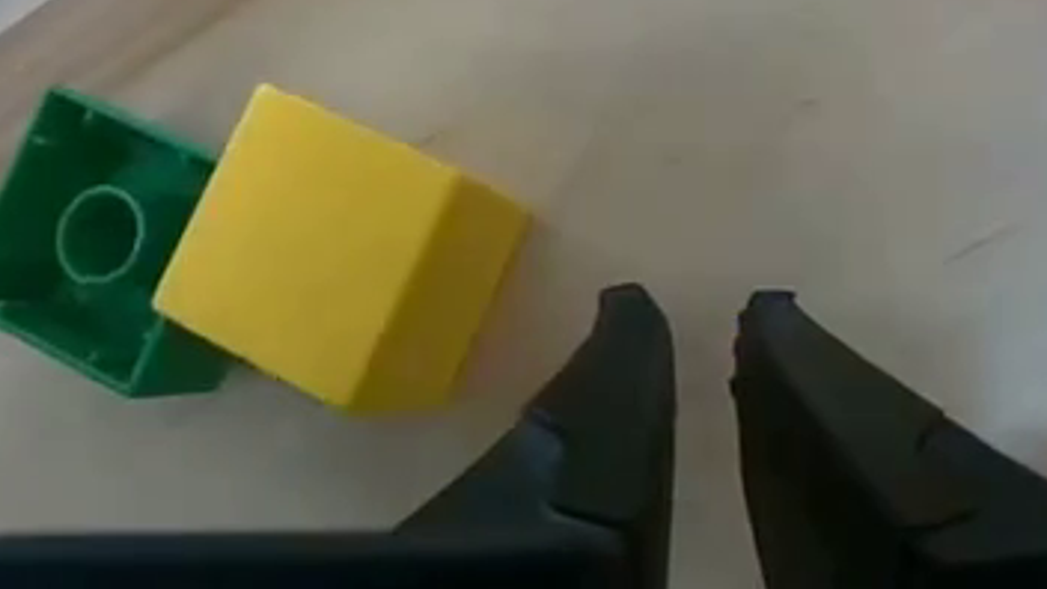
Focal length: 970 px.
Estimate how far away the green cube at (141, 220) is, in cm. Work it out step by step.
Physical size ~ 3.1 cm
Opposite edges: (70, 367), (181, 140)
Size in the image = sqrt((181 - 70)**2 + (367 - 140)**2) = 253 px
Depth = focal length * physical size / size in the image = 970 * 3.1 / 253 = 11.9 cm
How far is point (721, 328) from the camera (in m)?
0.13
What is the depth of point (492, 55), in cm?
14.3
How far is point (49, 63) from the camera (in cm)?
15.8
